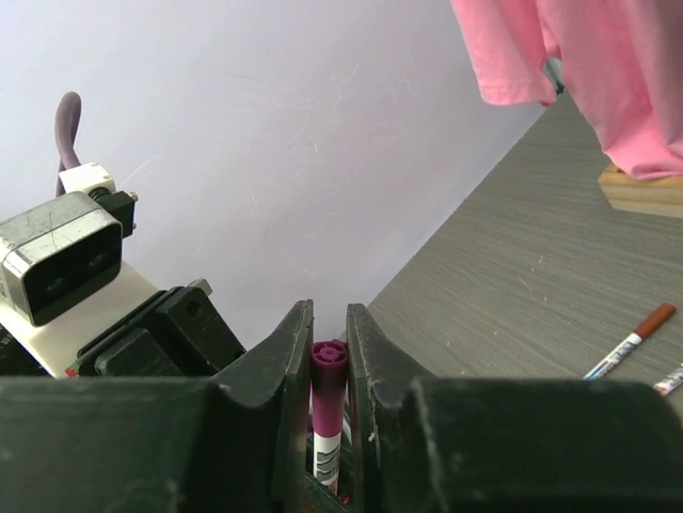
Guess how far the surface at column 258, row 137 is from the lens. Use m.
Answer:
0.691
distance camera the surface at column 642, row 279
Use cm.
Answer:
43.9
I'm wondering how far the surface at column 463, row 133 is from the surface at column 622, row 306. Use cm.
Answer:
47.6
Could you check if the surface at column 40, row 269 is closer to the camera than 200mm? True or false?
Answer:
True.
